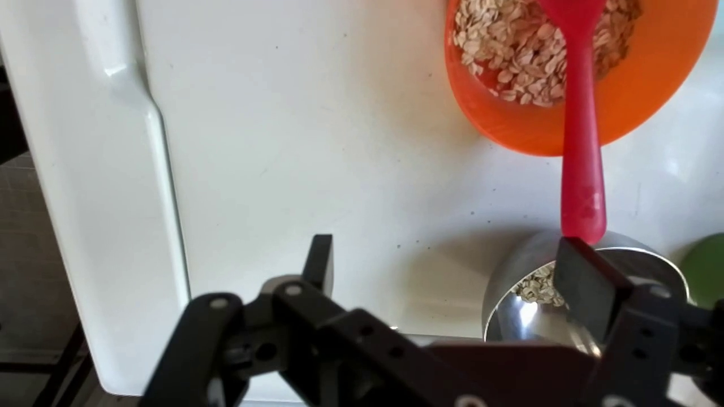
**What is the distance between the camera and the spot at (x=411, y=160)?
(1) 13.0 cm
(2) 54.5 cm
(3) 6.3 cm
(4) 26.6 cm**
4

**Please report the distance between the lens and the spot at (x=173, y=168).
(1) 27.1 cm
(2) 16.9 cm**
1

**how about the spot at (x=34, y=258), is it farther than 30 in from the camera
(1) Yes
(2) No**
1

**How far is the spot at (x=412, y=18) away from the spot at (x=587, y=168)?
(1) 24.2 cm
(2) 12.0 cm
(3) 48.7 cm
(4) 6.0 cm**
2

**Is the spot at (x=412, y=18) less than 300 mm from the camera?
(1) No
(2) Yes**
2

